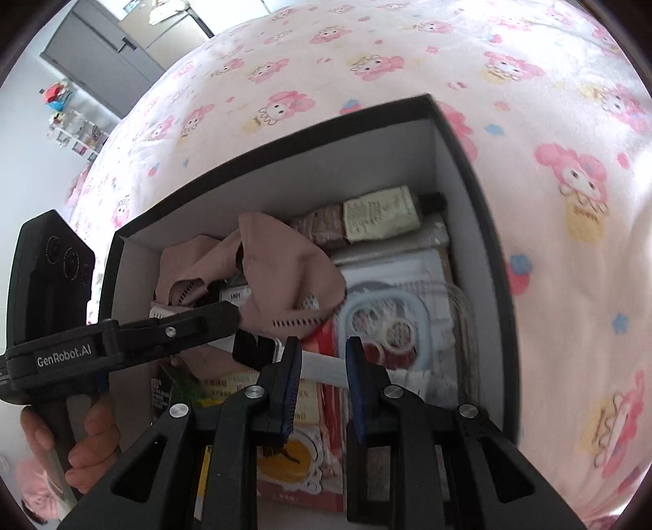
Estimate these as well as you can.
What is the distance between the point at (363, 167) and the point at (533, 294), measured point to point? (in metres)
0.148 metres
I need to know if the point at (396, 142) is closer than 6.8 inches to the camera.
Yes
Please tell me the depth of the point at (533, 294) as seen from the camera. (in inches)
5.2 inches
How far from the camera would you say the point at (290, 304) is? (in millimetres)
150 millimetres
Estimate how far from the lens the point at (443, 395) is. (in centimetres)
10.7 centimetres
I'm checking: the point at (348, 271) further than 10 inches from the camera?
No
